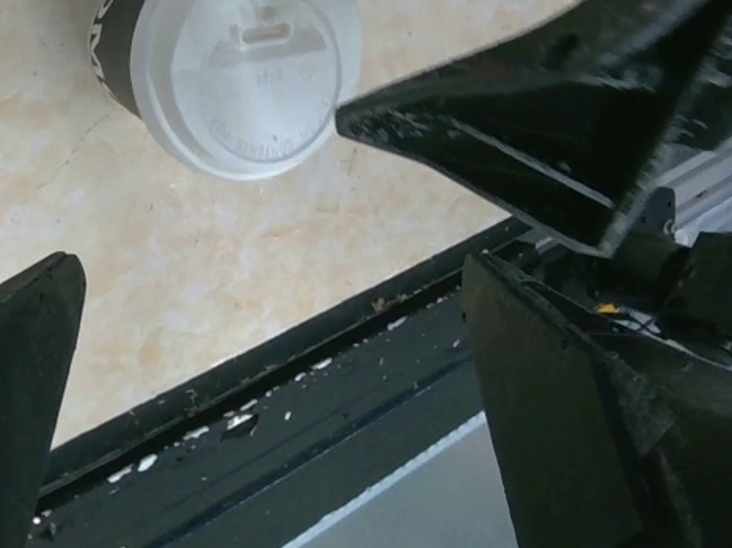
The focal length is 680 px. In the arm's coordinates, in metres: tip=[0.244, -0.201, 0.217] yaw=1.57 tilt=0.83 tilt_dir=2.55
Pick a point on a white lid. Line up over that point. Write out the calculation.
White lid: at (247, 29)
Spot straight below the gripper: (46, 147)
Offset right in the image ≈ 0.042 m
Offset up in the image ≈ 0.053 m
Image right, in the arm's axes = (cos(yaw), sin(yaw)) = (cos(1.57), sin(1.57)) = (0.001, 1.000)
Image up, in the arm's axes = (-sin(yaw), cos(yaw)) = (-1.000, 0.001)
Move = offset right × image right + offset up × image up = 0.042 × (0.001, 1.000) + 0.053 × (-1.000, 0.001) = (-0.053, 0.042) m
New position = tip + move = (0.244, -0.201) + (-0.053, 0.042) = (0.191, -0.159) m
Distance to move = √((-0.053)² + 0.042²) = 0.068 m
Lined up already (within 0.02 m)? 0.068 ≥ 0.02, so no
